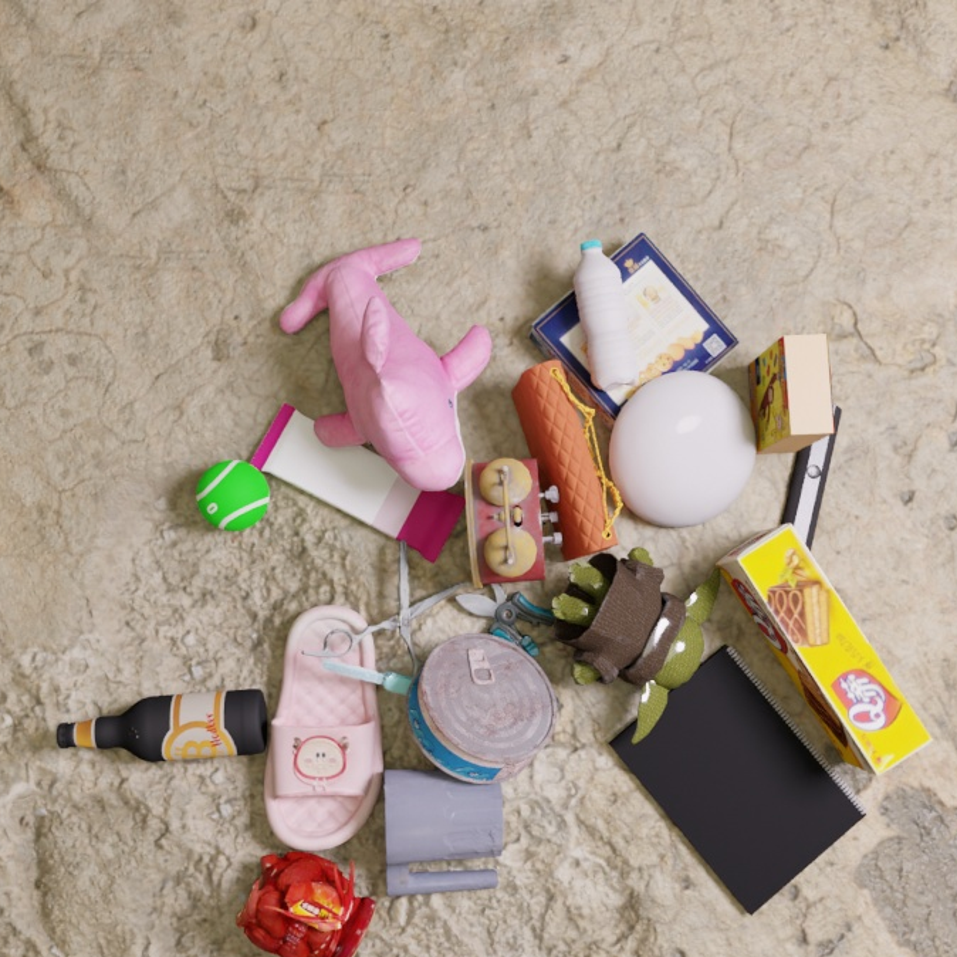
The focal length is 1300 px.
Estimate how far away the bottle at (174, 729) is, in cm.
117.2
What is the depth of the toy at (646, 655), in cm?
118.8
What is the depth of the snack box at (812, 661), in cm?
119.4
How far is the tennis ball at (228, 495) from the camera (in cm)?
119.2
